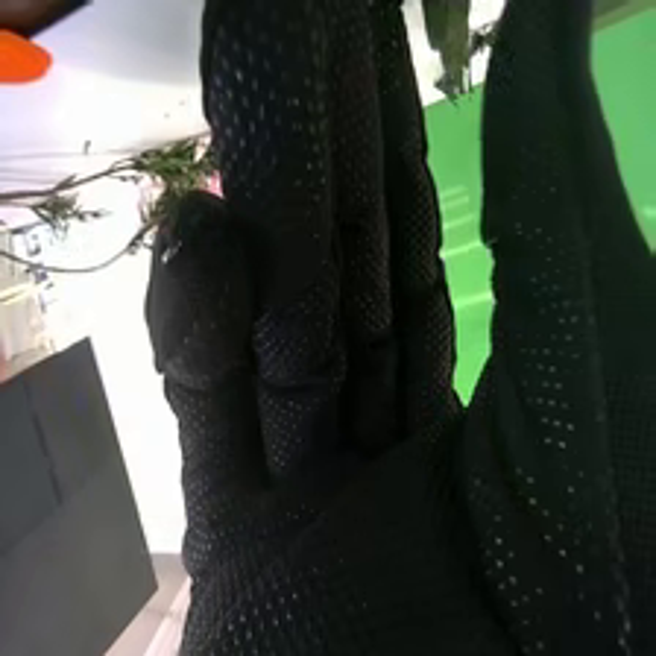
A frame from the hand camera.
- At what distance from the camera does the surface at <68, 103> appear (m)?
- 0.090m.
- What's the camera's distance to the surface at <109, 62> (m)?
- 0.081m.
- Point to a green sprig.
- <174, 165>
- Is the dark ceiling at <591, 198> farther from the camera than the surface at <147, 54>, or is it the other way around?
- Not visible.
